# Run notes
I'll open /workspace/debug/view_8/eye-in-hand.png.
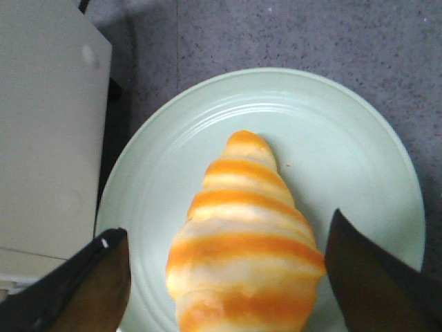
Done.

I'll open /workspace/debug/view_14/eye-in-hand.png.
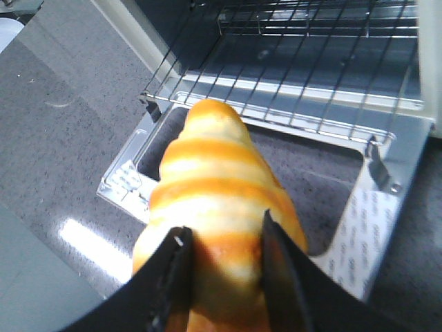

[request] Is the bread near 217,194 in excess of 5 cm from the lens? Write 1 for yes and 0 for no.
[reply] 1
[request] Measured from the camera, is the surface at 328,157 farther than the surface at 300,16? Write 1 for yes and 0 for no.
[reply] 0
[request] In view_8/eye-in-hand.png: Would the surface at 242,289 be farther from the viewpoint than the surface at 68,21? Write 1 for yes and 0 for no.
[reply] 0
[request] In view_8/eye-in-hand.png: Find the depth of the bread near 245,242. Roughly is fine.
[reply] 15 cm
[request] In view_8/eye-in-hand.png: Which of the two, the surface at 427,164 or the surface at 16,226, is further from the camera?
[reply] the surface at 427,164
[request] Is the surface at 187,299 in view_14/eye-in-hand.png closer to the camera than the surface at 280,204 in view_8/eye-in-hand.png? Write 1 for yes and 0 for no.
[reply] 1
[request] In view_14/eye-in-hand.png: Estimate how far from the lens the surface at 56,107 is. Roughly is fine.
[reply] 61 cm
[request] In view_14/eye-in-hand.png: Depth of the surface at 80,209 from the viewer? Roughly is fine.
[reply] 43 cm
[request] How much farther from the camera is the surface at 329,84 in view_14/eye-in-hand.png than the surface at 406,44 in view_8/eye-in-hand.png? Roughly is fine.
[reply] 9 cm
